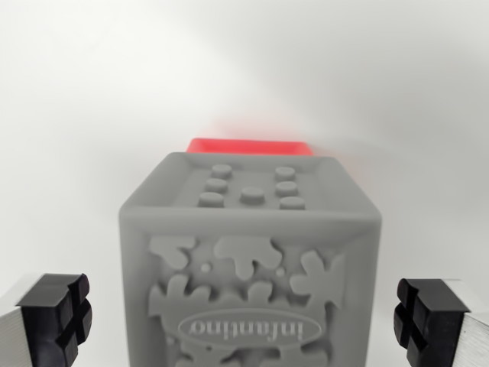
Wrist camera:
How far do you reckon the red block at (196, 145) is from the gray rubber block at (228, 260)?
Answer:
about 9.6 cm
